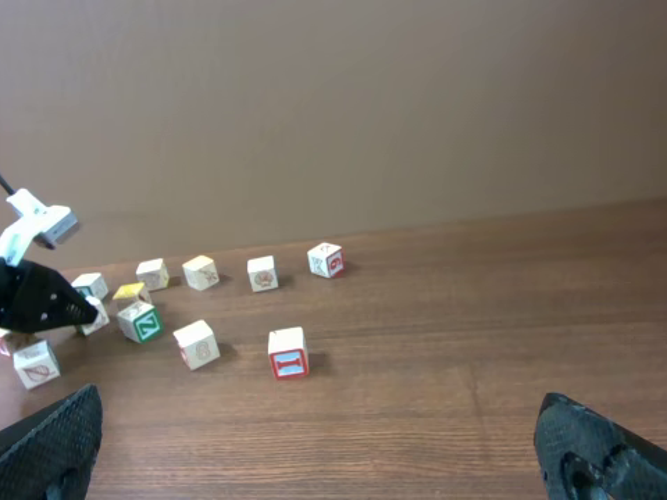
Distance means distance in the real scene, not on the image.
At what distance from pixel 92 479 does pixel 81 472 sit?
28.7cm

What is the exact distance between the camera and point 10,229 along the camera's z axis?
0.43 metres

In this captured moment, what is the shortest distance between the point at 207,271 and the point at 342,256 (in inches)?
6.66

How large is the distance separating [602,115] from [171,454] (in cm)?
59.6

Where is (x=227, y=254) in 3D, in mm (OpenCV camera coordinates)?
(-151, 7, 636)

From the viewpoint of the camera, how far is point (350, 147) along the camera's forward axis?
587 mm

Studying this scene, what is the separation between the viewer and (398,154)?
58.9 centimetres

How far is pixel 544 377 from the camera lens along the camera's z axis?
344mm

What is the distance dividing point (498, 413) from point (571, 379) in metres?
0.07

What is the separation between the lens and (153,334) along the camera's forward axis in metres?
0.47

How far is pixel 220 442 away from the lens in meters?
0.33

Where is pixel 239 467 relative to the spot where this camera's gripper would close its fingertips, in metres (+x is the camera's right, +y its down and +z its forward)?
(-0.062, 0.115, 0.213)

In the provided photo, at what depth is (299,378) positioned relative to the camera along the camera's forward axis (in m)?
0.38

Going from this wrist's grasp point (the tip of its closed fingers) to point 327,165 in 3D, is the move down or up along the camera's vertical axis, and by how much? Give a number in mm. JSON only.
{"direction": "up", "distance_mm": 146}

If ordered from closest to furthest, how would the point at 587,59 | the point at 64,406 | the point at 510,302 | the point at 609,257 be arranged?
the point at 64,406, the point at 510,302, the point at 609,257, the point at 587,59

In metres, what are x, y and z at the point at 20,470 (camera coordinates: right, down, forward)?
(-0.049, 0.034, 0.068)

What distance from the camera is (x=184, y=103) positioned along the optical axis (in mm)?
568

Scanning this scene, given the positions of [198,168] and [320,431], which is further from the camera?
[198,168]

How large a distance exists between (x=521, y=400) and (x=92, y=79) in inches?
23.41

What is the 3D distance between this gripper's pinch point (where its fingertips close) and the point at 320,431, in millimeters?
253

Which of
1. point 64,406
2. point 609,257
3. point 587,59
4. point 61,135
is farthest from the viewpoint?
point 61,135

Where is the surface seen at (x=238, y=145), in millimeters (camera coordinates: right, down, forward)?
(-126, -138, 589)

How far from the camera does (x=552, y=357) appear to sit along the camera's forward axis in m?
0.36

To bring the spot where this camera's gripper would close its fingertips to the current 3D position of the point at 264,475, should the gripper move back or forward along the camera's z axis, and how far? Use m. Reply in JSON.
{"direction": "forward", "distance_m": 0.205}

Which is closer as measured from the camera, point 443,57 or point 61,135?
point 443,57

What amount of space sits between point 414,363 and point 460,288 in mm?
126

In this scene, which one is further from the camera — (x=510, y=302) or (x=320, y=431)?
(x=510, y=302)
